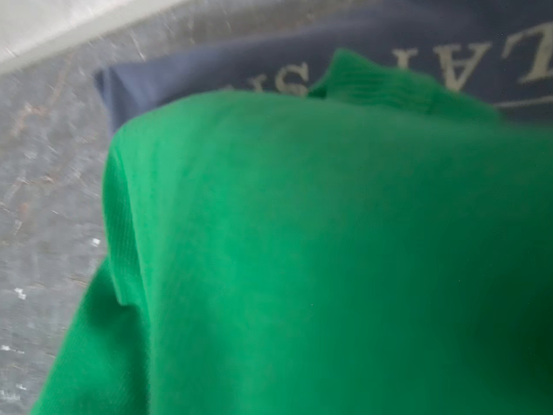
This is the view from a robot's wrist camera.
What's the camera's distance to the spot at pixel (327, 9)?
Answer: 16.9 centimeters
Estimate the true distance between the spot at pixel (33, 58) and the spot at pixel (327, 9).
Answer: 27.7 centimeters
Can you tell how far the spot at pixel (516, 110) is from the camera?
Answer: 11.2 centimeters
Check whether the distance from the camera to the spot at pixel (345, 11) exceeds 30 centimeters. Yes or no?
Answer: no
